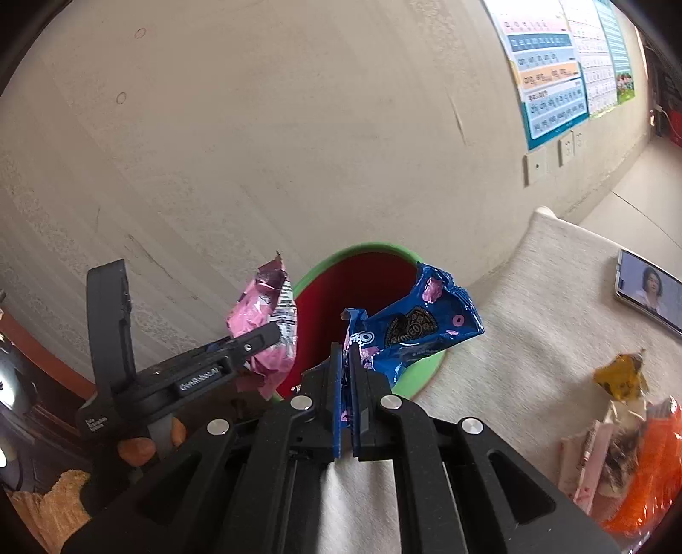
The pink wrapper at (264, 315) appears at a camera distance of 0.23 m.
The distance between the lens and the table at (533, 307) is 0.22 m.
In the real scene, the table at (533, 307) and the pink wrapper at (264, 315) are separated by 0.27 m, point to point.
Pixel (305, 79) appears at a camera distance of 0.28 m.
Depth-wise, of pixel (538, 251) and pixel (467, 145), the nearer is pixel (538, 251).
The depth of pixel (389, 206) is 0.45 m.
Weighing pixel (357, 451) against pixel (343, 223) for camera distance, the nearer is pixel (357, 451).
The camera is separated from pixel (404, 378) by 0.22 m.
